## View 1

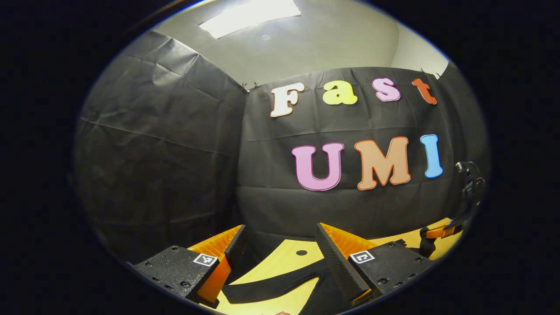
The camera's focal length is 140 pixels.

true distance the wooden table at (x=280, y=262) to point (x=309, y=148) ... 28 in
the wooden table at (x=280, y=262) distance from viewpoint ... 17 in
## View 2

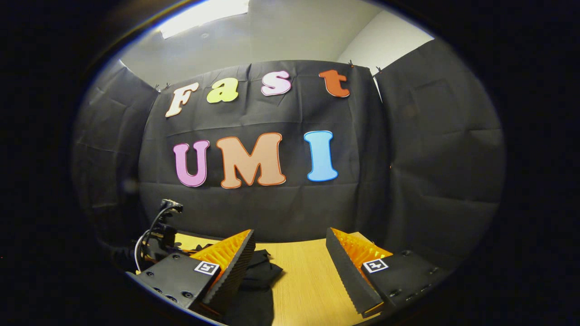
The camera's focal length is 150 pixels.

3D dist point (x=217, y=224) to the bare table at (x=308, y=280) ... 24 in
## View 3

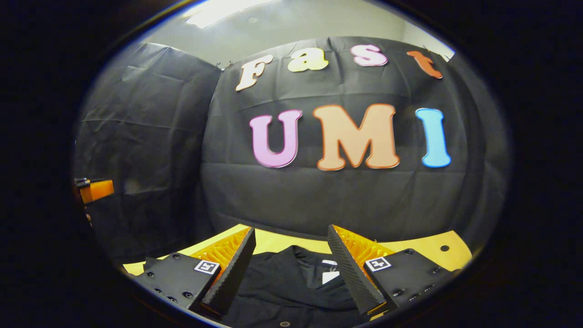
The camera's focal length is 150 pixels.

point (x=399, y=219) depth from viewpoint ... 20 in
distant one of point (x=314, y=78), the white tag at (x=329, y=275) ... point (x=314, y=78)
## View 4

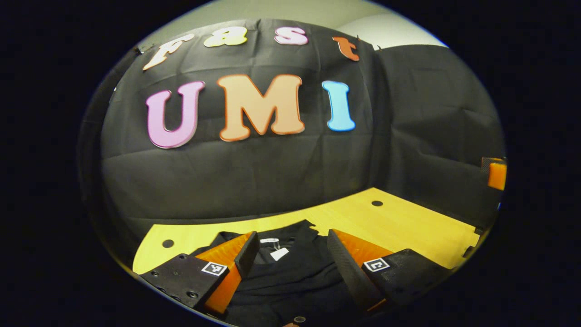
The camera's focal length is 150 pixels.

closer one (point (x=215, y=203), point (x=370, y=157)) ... point (x=215, y=203)
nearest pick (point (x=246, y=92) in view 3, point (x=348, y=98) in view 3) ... point (x=348, y=98) in view 3
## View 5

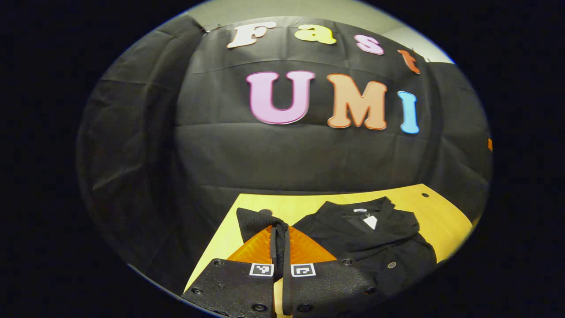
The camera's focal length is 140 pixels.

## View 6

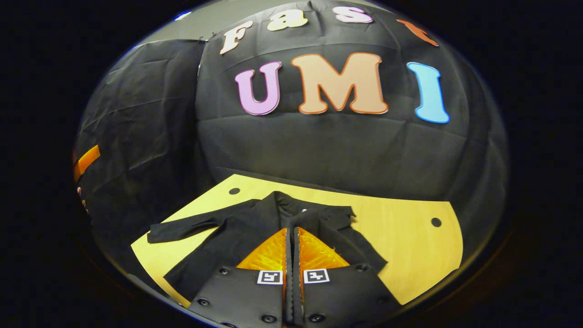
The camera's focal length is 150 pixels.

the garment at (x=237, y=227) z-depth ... 17 in
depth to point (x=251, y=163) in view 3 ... 31 in
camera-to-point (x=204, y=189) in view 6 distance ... 44 in
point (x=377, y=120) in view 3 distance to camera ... 20 in
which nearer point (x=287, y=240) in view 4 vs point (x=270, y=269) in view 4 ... point (x=270, y=269) in view 4
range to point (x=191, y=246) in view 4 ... 12 in
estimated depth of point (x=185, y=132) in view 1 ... 21 in
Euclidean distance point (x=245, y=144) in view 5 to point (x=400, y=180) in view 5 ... 35 in
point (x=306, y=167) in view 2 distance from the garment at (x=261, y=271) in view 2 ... 24 in
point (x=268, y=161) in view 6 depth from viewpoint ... 32 in
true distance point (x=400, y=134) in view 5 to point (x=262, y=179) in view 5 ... 31 in
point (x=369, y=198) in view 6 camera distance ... 20 in
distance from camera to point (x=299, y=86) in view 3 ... 25 in
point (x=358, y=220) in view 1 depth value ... 24 in
